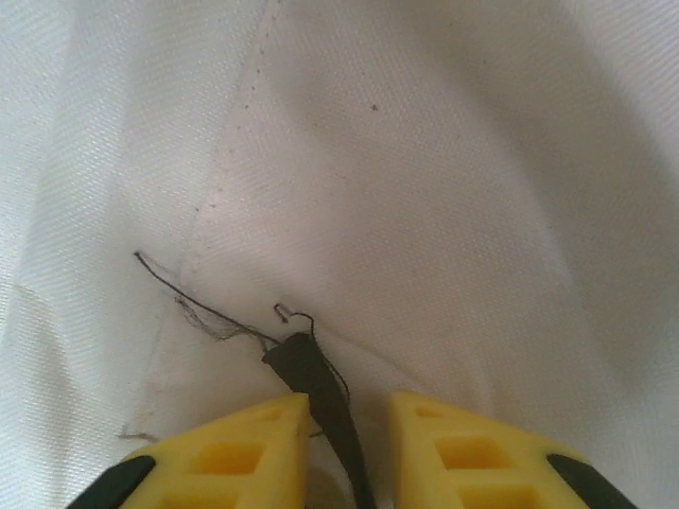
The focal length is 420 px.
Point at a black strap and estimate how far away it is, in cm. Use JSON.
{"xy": [298, 361], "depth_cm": 8.9}
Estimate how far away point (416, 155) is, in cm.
8.9
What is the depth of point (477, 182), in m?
0.090
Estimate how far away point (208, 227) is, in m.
0.086
